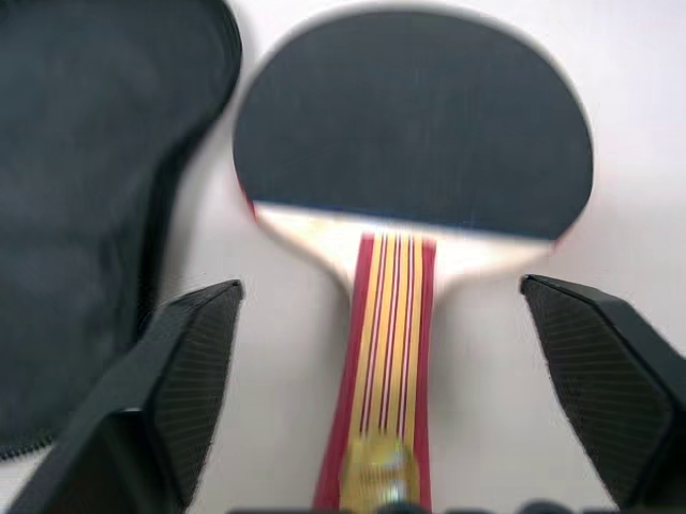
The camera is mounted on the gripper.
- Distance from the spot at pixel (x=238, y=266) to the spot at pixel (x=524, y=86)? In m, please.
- about 0.141 meters
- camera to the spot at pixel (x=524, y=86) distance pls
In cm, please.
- about 17.9 centimeters
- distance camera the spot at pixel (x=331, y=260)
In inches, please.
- about 5.9 inches
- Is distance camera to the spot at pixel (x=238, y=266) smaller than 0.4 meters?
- yes
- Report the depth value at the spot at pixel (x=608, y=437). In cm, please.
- about 7.2 centimeters
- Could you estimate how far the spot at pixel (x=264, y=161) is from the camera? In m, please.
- about 0.170 meters
